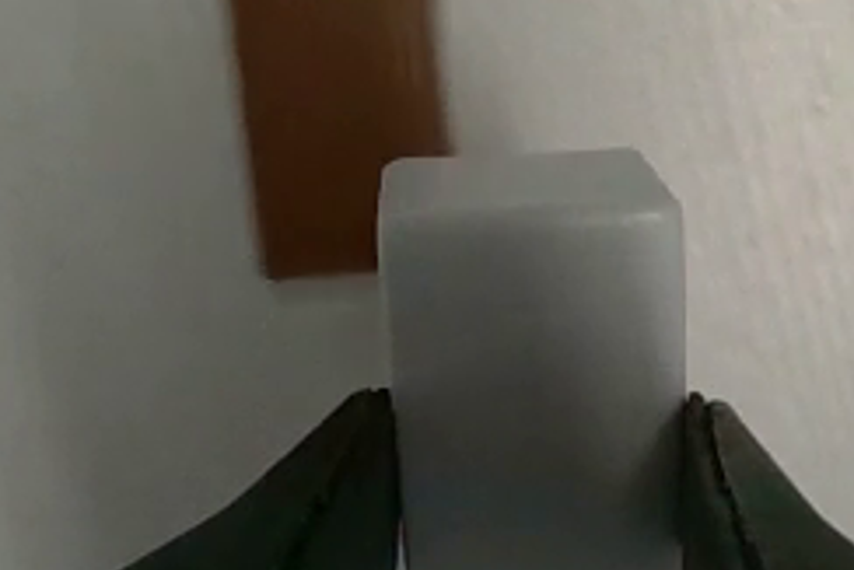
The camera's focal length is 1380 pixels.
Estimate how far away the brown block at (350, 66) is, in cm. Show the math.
Real size ≈ 2.7 cm
Edges: (244, 77), (432, 58)
Size in pixels = √((432 − 244)² + (77 − 58)²) = 189 px
Depth = focal length × real size / size in pixels = 1380 × 2.7 / 189 = 19.7 cm
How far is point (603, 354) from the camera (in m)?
0.138
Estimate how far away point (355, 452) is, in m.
0.123
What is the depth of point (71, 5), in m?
0.224
